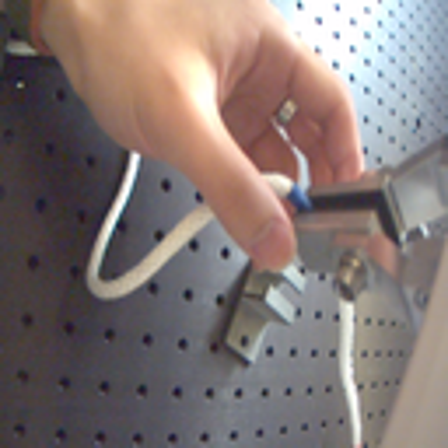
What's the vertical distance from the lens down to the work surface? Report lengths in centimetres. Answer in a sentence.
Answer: It's 21.3 cm up.
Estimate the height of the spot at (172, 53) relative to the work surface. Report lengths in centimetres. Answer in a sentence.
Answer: It's 9.6 cm up.
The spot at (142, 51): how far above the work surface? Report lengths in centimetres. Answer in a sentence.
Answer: Its height is 9.0 cm.
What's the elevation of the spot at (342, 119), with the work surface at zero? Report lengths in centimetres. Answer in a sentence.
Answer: Its height is 10.1 cm.
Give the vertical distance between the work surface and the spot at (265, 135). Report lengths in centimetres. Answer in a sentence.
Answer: Its height is 6.1 cm.
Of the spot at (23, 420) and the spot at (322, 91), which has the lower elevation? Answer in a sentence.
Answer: It's the spot at (23, 420).
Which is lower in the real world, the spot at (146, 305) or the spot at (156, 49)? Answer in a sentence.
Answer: The spot at (146, 305) is lower.
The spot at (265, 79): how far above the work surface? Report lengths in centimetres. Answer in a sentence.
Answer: It's 8.3 cm up.
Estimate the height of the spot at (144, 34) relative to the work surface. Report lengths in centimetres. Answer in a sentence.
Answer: Its height is 8.8 cm.
